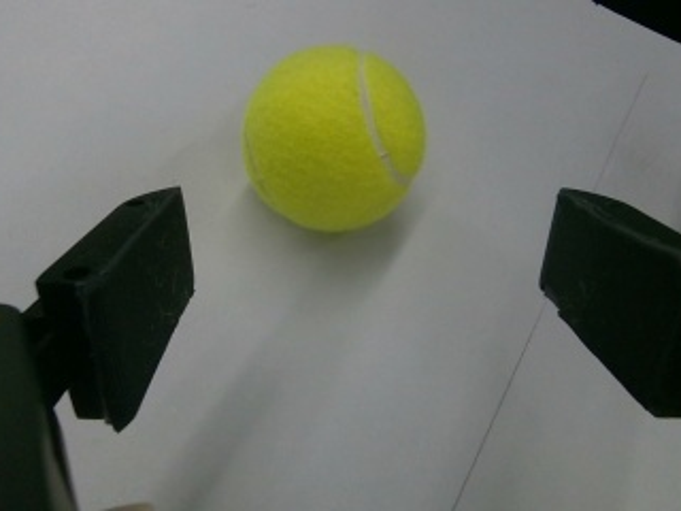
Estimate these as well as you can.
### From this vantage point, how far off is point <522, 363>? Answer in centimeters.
Around 17.6 centimeters.

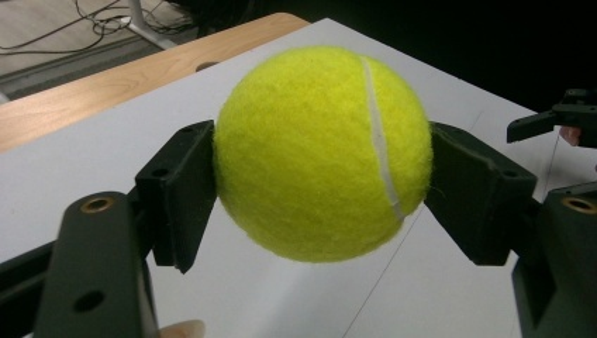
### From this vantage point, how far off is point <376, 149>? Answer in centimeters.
Around 8.0 centimeters.

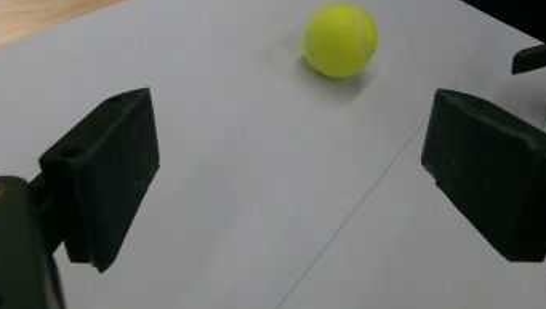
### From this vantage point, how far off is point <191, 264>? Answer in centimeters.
Around 21.1 centimeters.

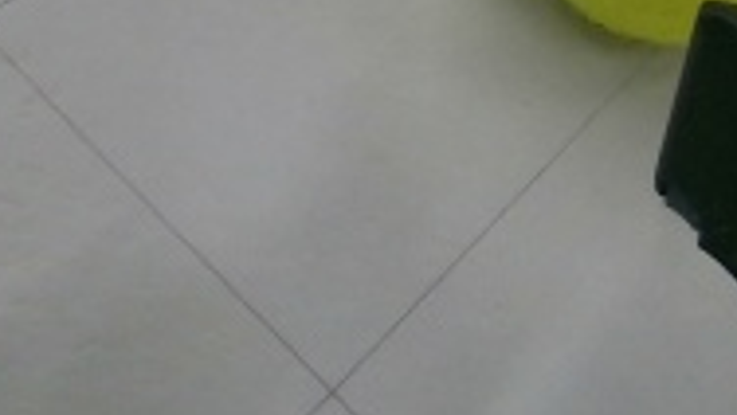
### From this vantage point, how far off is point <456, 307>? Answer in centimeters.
Around 14.7 centimeters.

